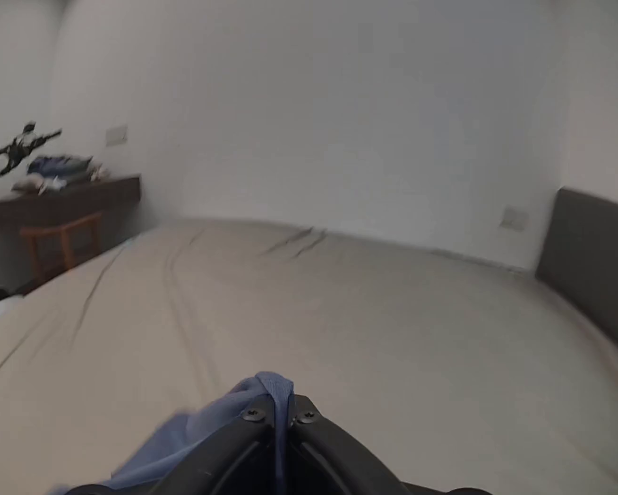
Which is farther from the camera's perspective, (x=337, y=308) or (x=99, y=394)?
(x=337, y=308)

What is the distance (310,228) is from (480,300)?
0.791m

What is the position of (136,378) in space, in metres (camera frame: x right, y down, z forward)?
(-0.279, 0.207, 0.339)

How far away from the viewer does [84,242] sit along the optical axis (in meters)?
1.066

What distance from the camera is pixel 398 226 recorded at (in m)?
1.232

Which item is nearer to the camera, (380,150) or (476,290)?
(476,290)

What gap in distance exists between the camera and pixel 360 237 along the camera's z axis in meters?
1.262

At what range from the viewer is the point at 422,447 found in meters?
0.290

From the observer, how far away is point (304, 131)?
114.7 centimetres

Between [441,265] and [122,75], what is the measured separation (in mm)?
1892

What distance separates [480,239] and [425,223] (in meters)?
0.318

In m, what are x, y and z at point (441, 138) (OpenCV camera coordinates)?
(0.604, -0.508, 1.089)

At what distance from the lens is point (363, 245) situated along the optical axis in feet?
3.786

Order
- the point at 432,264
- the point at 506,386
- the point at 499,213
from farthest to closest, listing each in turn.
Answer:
the point at 499,213 → the point at 432,264 → the point at 506,386

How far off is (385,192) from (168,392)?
113.5cm

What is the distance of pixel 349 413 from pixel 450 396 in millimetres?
197

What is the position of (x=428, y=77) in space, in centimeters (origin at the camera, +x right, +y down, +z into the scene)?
(54.9, -78.1, 100.7)

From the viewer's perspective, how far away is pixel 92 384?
0.981ft

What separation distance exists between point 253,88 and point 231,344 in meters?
1.120

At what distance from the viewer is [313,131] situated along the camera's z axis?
114.3cm

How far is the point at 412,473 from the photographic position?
0.250 meters

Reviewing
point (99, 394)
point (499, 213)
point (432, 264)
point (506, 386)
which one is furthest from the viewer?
point (499, 213)
